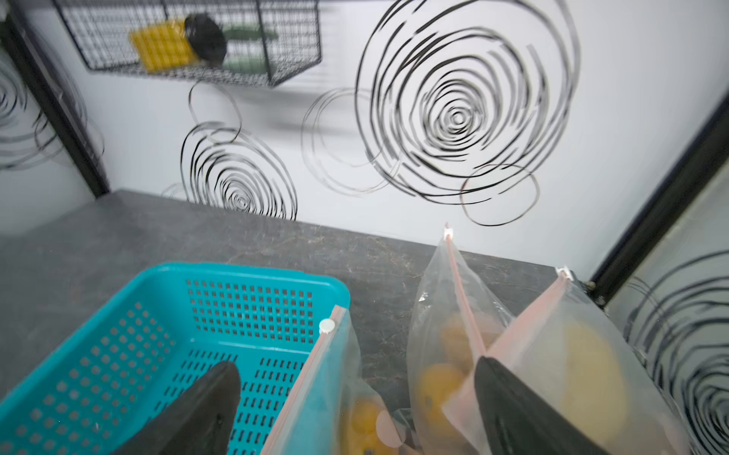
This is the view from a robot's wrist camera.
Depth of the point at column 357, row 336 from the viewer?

36.6 centimeters

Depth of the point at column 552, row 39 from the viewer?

33.2 centimeters

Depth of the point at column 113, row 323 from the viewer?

27.5 centimeters

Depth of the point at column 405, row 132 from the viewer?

44.2 centimeters

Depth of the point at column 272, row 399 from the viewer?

30.0 centimeters

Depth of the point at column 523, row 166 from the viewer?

41.8 centimeters

